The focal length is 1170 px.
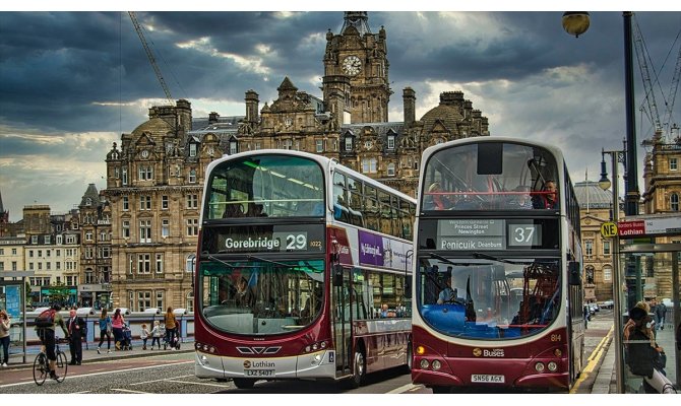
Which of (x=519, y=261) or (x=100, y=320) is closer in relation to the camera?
(x=519, y=261)

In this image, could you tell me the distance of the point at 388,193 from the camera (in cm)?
2545

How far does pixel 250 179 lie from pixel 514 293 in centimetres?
533

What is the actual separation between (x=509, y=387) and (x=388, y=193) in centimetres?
800

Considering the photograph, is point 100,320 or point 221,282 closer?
point 221,282

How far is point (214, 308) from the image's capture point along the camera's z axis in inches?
792

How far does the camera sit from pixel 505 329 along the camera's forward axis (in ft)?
58.9

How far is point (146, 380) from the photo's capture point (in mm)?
24953

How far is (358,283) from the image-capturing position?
22.3 meters

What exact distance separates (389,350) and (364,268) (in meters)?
2.92

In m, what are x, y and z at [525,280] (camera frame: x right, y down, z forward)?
(2.86, 1.20, 18.03)

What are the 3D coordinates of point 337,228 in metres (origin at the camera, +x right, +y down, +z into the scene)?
(-0.04, 0.46, 20.62)

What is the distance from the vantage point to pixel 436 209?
18.4 m

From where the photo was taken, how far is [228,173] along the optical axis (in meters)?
20.7

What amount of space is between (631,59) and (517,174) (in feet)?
14.0

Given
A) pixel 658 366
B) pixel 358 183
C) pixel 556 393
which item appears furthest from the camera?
pixel 358 183

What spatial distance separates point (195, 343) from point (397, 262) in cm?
687

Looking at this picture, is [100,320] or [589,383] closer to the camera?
[589,383]

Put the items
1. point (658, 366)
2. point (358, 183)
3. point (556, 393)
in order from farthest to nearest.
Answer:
point (358, 183) → point (556, 393) → point (658, 366)

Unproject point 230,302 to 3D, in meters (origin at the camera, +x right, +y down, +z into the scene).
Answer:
(-1.89, 1.72, 20.05)

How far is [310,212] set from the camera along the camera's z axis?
20172mm

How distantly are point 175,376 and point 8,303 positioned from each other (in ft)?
23.2

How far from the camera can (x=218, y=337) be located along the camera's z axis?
19938mm
